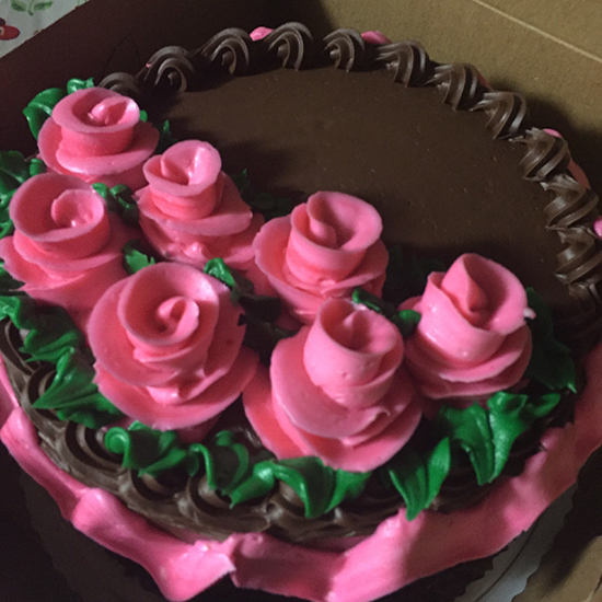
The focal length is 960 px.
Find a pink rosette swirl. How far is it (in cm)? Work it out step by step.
Location: (337, 391)
Edges: (261, 437), (403, 349)
Size in the image = sqrt((403 - 261)^2 + (437 - 349)^2) = 167 px
Actual size ≈ 5.6 cm
Distance = focal length * actual size / size in the image = 960 * 5.6 / 167 = 32.2 cm
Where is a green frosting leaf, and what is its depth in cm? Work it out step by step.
Location: (303, 483)
Edges: (233, 489), (365, 486)
Size in the image = sqrt((365 - 233)^2 + (489 - 486)^2) = 132 px
Actual size ≈ 4.4 cm
Distance = focal length * actual size / size in the image = 960 * 4.4 / 132 = 32.0 cm
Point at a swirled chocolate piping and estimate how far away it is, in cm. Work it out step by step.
Location: (290, 46)
Edges: (266, 36), (312, 55)
Size in the image = sqrt((312 - 266)^2 + (55 - 36)^2) = 50 px
Actual size ≈ 2.4 cm
Distance = focal length * actual size / size in the image = 960 * 2.4 / 50 = 46.1 cm
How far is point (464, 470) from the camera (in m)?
0.34
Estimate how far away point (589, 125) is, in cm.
49.3
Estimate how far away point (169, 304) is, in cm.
32.2
